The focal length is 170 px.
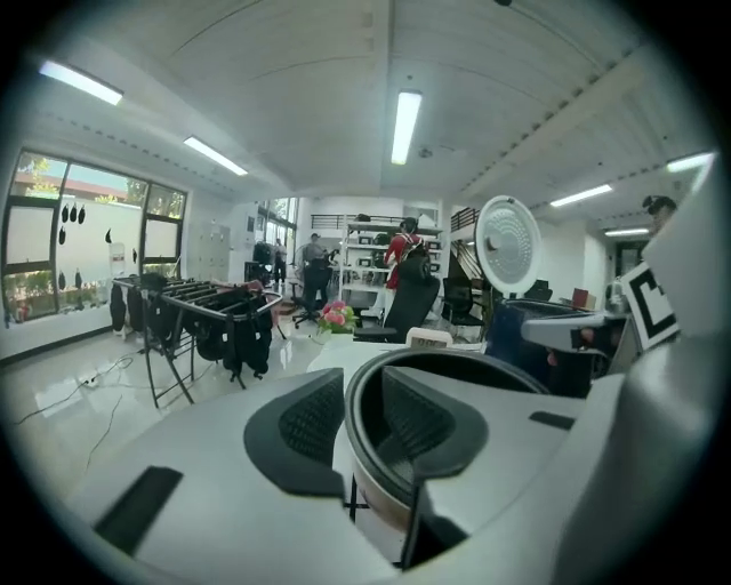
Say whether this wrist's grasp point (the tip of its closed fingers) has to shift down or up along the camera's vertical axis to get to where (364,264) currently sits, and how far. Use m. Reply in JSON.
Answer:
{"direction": "up", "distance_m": 0.484}

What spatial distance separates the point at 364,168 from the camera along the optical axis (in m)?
2.75

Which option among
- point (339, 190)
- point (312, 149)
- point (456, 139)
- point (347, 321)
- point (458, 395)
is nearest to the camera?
point (458, 395)

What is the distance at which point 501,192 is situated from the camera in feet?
9.30

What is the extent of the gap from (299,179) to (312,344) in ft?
10.77

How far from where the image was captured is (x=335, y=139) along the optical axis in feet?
6.54

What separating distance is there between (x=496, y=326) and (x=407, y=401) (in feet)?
1.04

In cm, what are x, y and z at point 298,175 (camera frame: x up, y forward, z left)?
(224.0, 298.8, 128.7)

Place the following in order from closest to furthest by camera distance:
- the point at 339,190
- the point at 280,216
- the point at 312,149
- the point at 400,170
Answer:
the point at 312,149 → the point at 400,170 → the point at 339,190 → the point at 280,216

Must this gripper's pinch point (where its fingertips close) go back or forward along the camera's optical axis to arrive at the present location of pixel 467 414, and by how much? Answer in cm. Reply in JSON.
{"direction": "back", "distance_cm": 5.8}

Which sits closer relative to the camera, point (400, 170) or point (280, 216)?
point (400, 170)

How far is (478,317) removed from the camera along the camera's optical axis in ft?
7.42

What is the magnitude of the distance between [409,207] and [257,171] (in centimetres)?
341.9

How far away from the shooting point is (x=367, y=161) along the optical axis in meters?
2.53

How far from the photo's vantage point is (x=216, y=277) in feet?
10.13

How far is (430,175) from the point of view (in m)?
2.82

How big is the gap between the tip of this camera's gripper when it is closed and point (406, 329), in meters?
1.07

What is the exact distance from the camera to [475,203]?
10.892ft

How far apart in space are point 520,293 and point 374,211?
4133 millimetres

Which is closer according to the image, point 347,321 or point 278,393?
point 278,393

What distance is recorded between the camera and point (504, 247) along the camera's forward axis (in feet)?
1.24

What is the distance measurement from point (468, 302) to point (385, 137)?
2655mm

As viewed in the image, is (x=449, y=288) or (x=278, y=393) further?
(x=449, y=288)

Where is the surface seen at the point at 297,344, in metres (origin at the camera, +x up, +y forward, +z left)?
(-0.754, 2.100, 0.850)

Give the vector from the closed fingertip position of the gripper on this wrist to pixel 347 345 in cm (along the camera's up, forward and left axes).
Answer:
(-12.3, 38.6, 5.3)

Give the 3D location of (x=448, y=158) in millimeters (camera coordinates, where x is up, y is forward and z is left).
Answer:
(2050, 2198, -1361)

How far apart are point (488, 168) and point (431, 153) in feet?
4.57
